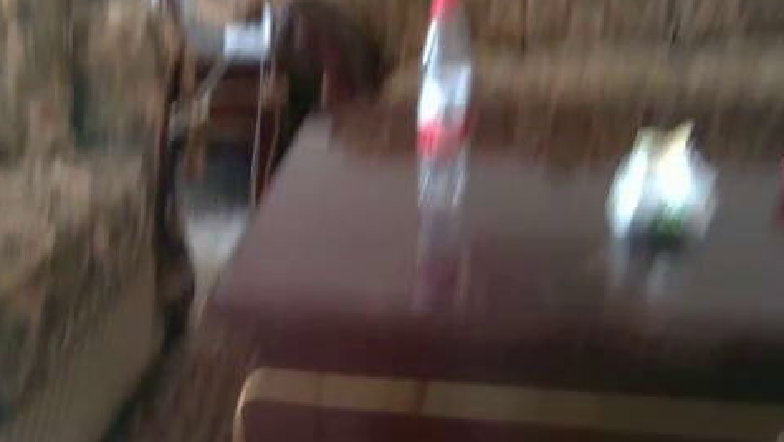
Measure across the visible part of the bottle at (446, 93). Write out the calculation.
Physical size: about 6.2 cm
Edges: (421, 92), (471, 94)
Size in pixels = sqrt((471 - 421)^2 + (94 - 92)^2) = 50 px
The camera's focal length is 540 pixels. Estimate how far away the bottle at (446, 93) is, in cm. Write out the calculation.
Distance from the camera = focal length * physical size / size in pixels = 540 * 6.2 / 50 = 67.0 cm
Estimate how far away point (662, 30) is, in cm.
200.0
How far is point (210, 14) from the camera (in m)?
1.755
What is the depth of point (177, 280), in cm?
143.2
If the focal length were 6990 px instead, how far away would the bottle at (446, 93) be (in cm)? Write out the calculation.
Distance from the camera = focal length * physical size / size in pixels = 6990 * 6.2 / 50 = 866.8 cm
